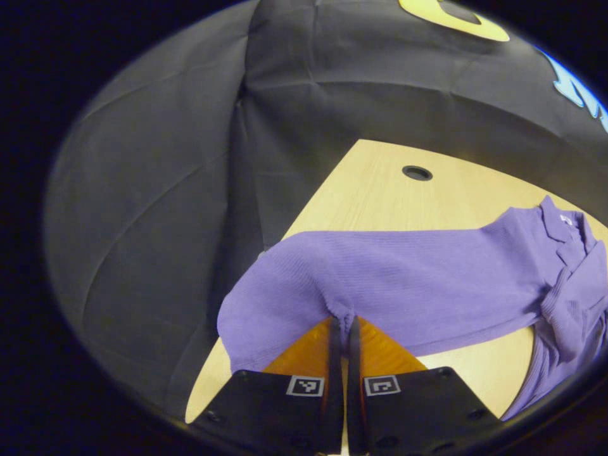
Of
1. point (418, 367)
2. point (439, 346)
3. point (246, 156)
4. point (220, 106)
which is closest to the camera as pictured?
point (418, 367)

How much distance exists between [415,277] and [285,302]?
120 mm

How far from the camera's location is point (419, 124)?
1.311 ft

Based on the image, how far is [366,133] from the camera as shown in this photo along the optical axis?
1.637 feet

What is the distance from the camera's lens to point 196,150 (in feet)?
1.64

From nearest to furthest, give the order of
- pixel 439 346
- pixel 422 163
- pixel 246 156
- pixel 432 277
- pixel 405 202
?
pixel 439 346
pixel 432 277
pixel 405 202
pixel 422 163
pixel 246 156

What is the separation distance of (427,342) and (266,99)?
0.80 meters

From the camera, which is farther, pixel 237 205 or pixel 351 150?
pixel 237 205

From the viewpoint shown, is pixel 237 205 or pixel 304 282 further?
pixel 237 205

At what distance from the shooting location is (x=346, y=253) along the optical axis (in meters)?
0.18

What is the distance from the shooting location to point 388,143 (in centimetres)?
47.5

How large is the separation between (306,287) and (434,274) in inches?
4.84

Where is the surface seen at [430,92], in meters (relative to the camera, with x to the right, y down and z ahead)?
(0.288, -0.398, 0.322)

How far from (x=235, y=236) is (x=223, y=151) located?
0.34 m

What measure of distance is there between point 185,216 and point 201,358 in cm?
57.7

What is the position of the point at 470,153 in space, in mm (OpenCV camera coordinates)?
(422, -234, 363)

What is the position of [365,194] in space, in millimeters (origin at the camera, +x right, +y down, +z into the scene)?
(91, -59, 293)

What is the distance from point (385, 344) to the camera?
0.10 meters

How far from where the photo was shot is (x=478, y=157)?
35.5cm

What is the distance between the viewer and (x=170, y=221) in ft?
1.56

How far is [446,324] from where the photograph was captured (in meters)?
0.12

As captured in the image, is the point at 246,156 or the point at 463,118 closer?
the point at 463,118

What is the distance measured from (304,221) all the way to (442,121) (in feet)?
1.52
